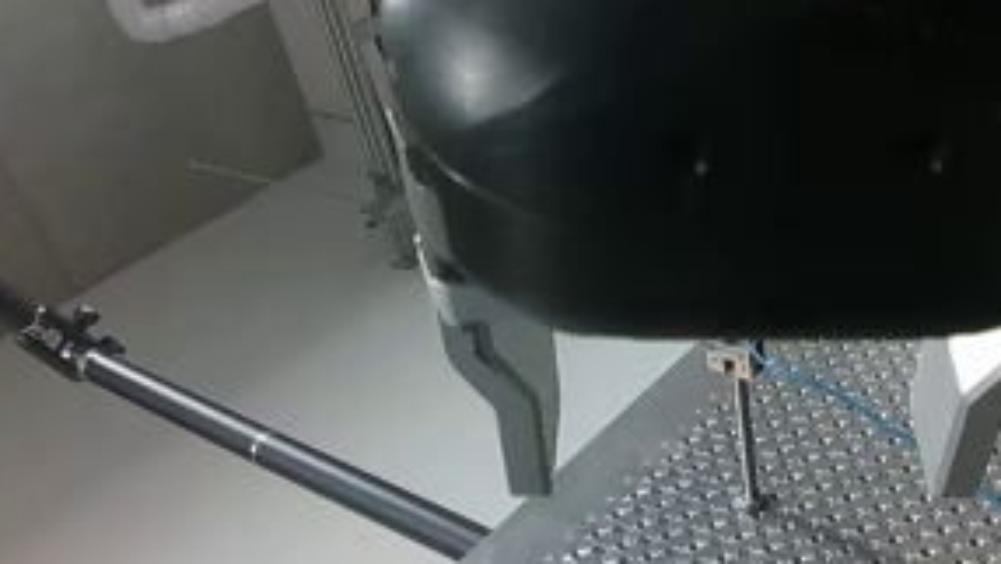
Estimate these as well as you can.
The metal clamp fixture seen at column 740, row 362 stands 0.124 m high.
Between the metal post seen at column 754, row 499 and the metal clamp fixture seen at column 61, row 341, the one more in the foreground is the metal post.
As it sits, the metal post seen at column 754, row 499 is 0.092 m tall.
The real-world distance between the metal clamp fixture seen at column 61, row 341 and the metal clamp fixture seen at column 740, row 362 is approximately 0.689 m.
